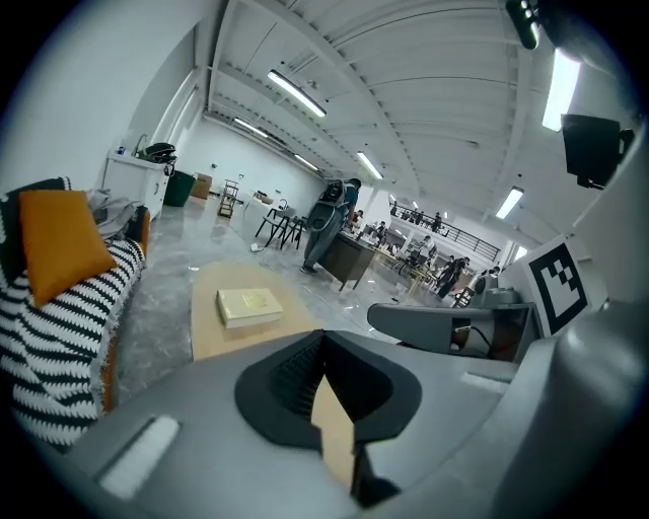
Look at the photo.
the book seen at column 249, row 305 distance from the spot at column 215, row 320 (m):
0.13
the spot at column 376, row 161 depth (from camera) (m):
3.64
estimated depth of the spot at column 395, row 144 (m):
2.33
